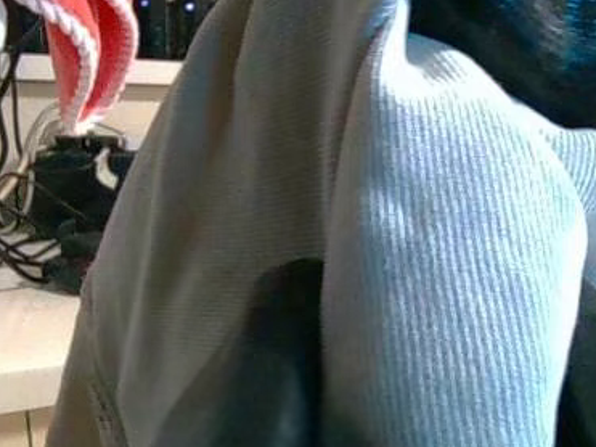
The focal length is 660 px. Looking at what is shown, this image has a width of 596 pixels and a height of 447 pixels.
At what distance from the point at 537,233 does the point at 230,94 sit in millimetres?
71

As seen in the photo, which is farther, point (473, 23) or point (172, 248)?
point (172, 248)

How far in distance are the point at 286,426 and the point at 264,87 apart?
6.2 cm

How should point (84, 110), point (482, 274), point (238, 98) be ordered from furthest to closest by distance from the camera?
1. point (84, 110)
2. point (238, 98)
3. point (482, 274)

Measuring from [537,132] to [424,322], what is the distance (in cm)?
2.7

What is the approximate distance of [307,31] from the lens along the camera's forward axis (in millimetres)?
98

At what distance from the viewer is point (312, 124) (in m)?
0.097

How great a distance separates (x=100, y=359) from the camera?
167mm

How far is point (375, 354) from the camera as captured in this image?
6.0cm

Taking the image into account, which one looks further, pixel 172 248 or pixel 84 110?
pixel 84 110

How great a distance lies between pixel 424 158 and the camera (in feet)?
0.217

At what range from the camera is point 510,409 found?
55mm

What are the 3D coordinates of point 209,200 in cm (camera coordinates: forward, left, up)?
(12.1, 1.6, 0.4)

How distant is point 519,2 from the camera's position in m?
0.076

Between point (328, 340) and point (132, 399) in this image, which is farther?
point (132, 399)

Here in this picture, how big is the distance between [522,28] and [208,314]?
0.071 metres

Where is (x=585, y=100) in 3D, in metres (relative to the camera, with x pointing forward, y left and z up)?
(0.082, -0.038, 0.016)

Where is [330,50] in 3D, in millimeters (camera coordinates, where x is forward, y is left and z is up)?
(92, -5, 24)

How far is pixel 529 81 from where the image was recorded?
0.078 metres

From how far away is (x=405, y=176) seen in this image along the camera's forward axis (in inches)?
2.59

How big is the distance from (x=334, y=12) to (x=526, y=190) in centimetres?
4.2

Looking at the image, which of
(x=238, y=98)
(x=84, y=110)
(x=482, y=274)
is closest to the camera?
(x=482, y=274)

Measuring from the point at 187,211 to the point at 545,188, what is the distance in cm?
7.6
